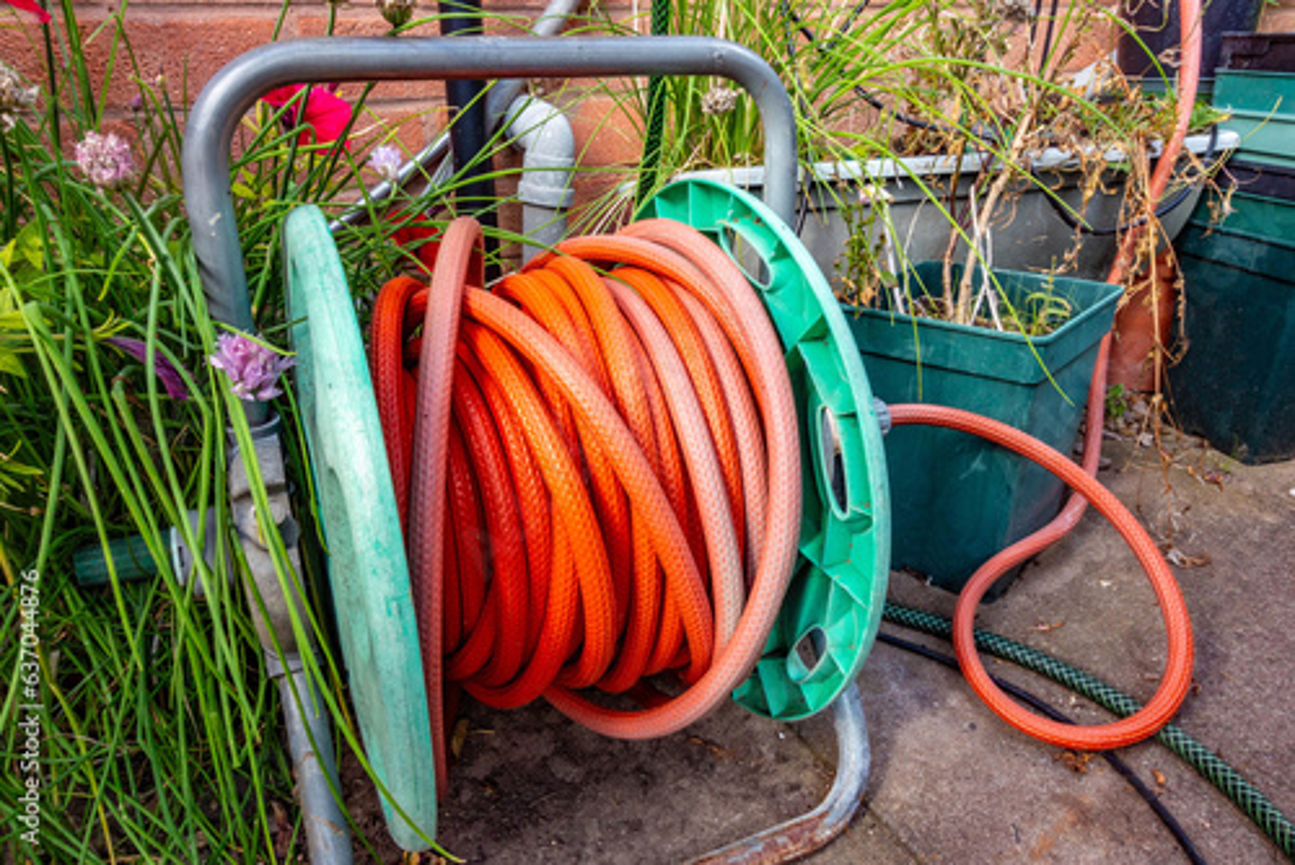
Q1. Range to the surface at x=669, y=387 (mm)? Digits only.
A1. 657

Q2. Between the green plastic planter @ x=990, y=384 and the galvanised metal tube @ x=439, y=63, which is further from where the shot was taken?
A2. green plastic planter

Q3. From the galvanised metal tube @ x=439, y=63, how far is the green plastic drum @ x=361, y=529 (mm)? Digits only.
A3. 236

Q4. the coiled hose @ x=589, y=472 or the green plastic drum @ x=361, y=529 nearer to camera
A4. green plastic drum

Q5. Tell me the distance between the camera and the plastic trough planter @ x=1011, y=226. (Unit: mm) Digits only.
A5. 1124

